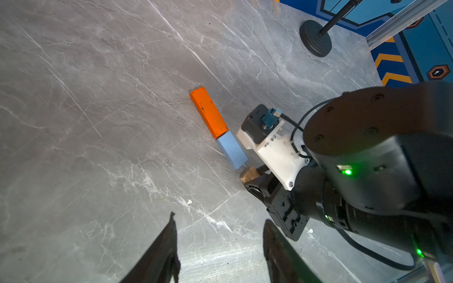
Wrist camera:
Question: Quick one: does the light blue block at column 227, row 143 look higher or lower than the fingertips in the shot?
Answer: Higher.

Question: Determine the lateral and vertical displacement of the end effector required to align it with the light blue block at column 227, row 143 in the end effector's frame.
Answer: 9 mm right, then 45 mm down.

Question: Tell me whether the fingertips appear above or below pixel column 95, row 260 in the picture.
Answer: Above.

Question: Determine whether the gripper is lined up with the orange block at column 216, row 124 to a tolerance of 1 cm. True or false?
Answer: False.

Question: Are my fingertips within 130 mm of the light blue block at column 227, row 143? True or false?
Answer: False.

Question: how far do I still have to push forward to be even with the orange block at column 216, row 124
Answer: Around 202 mm.

